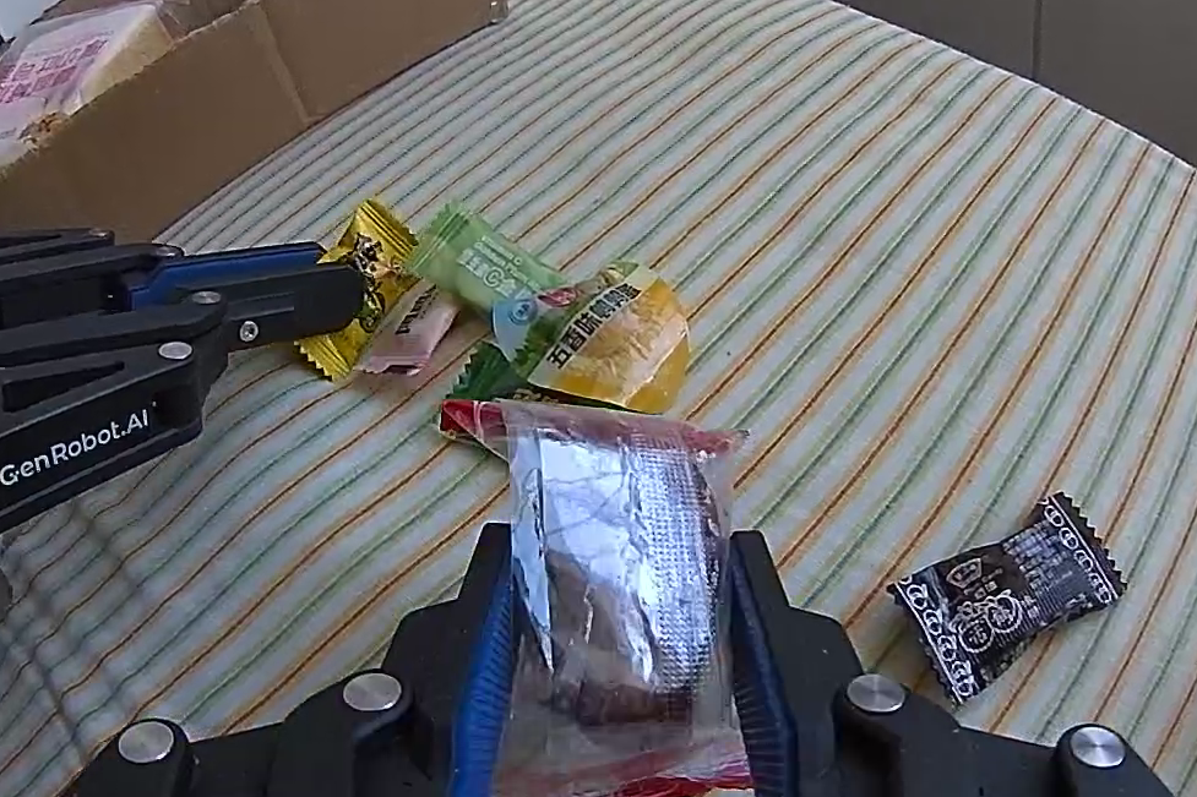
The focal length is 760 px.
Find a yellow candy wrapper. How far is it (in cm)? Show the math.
Location: (604, 340)
Edge pixels: (521, 380), (686, 320)
Size in pixels = √((686 - 521)² + (380 - 320)²) = 176 px
True size ≈ 4.0 cm
Depth = focal length × true size / size in pixels = 760 × 4.0 / 176 = 17.3 cm
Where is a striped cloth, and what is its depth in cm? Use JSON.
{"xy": [958, 296], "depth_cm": 17.8}
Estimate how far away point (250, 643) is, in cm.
14.4
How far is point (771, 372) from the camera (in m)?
0.172
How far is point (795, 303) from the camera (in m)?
0.184
